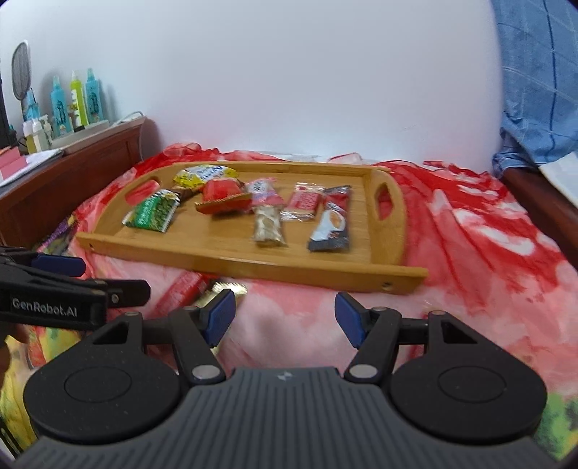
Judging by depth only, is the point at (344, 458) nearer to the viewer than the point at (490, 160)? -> Yep
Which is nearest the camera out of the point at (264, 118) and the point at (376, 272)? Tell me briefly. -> The point at (376, 272), it seems.
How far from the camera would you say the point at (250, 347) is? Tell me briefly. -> The camera is 7.0 in from the point at (250, 347).
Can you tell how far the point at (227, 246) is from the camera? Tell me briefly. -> Looks like 10.4 in.
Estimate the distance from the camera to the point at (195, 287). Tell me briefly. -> Close to 8.1 in.
